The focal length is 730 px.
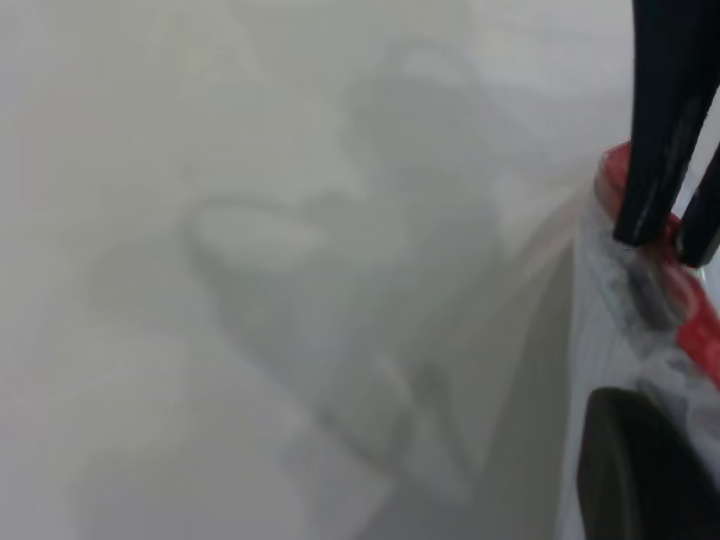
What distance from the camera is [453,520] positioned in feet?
0.776

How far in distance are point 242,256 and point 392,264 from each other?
60mm

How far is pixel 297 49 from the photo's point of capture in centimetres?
35.8

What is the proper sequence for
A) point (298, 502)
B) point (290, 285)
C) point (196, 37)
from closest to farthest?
point (298, 502) < point (290, 285) < point (196, 37)

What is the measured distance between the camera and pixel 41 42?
0.316m

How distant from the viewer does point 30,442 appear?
21.6 centimetres

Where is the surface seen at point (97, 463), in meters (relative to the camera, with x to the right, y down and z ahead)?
(-0.078, 0.057, 0.218)

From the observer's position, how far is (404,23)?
0.395 m

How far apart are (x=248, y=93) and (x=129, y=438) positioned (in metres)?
0.169

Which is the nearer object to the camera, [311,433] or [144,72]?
[311,433]

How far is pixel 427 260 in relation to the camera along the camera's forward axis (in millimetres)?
299

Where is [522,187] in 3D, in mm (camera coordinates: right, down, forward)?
(76, -39, 341)

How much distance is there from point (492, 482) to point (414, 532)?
0.114ft

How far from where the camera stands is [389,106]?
1.148ft

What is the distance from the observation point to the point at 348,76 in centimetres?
35.6

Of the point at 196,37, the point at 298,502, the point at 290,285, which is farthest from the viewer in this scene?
the point at 196,37

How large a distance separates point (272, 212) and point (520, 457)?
0.133 meters

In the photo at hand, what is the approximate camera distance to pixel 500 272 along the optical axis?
306 mm

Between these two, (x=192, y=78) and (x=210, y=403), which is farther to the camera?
(x=192, y=78)

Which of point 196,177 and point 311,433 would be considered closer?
point 311,433

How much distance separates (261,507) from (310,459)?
0.022 metres

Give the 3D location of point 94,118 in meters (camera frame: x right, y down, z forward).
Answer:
(-0.106, -0.061, 0.298)
